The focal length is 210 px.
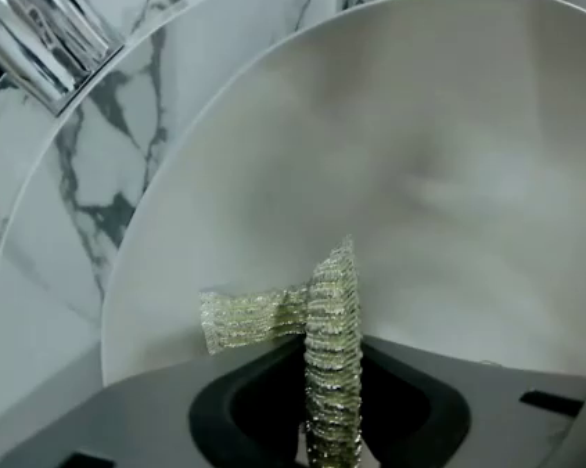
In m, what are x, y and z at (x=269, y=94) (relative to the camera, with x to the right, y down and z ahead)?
(-0.011, -0.060, 0.081)

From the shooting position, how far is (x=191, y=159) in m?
0.078

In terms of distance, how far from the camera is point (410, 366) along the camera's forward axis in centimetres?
6.0

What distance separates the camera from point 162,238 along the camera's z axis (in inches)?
3.19

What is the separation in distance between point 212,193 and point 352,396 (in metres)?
0.104

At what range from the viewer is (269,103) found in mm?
82

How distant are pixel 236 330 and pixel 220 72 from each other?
128mm

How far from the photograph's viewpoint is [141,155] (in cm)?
7.3

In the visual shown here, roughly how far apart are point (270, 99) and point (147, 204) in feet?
0.216

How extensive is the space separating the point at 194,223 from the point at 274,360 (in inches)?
2.56

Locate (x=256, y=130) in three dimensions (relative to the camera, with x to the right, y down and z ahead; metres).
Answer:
(-0.016, -0.044, 0.084)

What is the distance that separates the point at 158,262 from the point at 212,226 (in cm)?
2.7

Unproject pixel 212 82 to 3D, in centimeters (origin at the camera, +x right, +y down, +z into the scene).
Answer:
(-3.8, -6.9, 8.2)

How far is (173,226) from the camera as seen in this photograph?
8.2 centimetres

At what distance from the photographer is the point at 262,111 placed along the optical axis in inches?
3.25

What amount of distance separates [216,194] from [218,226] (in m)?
0.014

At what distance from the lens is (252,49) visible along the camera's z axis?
0.087 metres

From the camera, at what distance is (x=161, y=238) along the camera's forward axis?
0.081m
